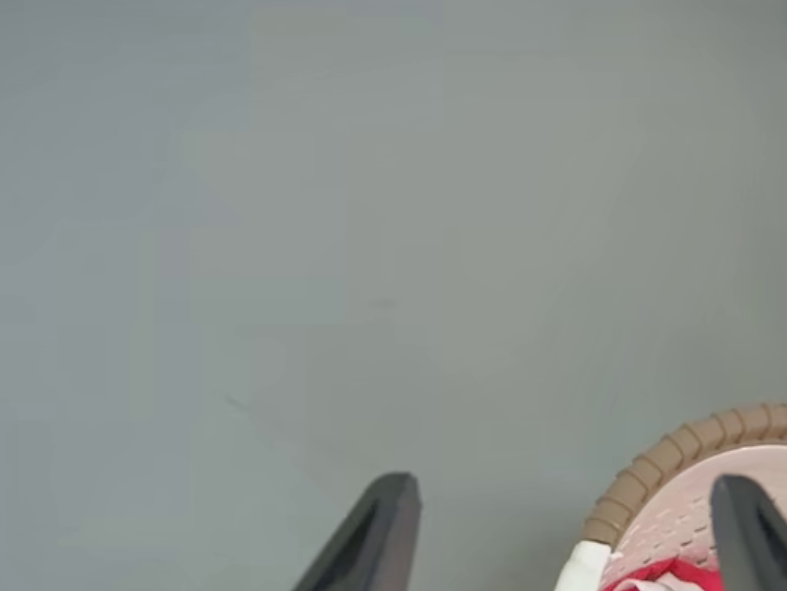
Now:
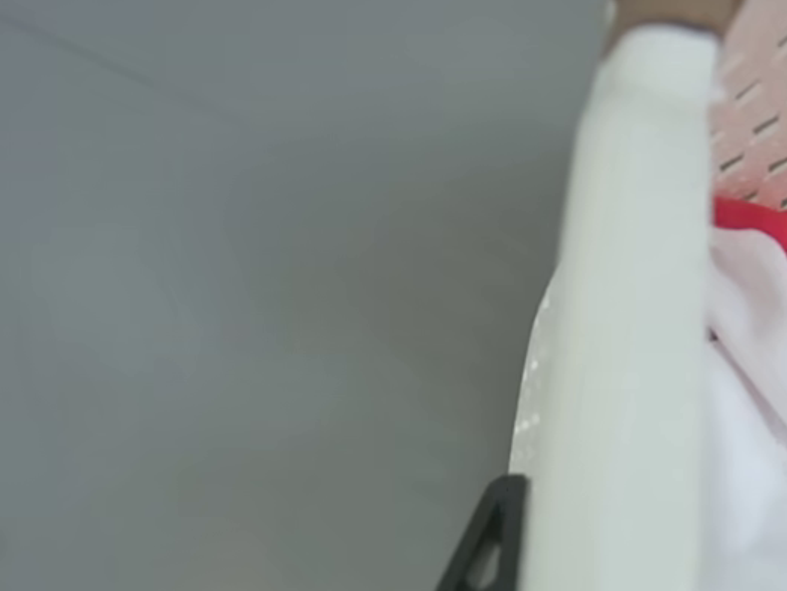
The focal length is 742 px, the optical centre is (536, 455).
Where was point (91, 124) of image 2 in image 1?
[314, 472]
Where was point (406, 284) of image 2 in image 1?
[492, 577]
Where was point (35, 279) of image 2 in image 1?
[267, 562]
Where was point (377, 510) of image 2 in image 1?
out of view
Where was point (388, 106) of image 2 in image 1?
[490, 469]
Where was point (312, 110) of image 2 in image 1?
[444, 470]
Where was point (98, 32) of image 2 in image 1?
[326, 421]
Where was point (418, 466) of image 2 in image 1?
out of view
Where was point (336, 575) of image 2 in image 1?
out of view
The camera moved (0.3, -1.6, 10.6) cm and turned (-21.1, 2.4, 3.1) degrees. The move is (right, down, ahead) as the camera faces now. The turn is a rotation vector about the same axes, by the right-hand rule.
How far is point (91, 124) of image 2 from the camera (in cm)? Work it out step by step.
In image 1: (314, 472)
Lens distortion: too large to triangulate
Depth by eye ≈ 18.1 cm
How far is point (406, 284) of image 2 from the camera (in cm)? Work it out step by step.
In image 1: (492, 577)
Lens distortion: small
Corrected for the turn = (492, 577) rotated by (21.1, -2.4, -3.1) degrees = (459, 304)
Parallax in x = 459 − 406 = 53 px
Pixels from centre = 459 − 536 = -77 px
Depth = (focal length × move right − pixels from centre × move ahead) ÷ parallax = (742 × 0.3 − (-77) × 10.6) ÷ 53 = (222.6 − (-816.2)) ÷ 53 = 1038.8 ÷ 53 = 19.6 cm
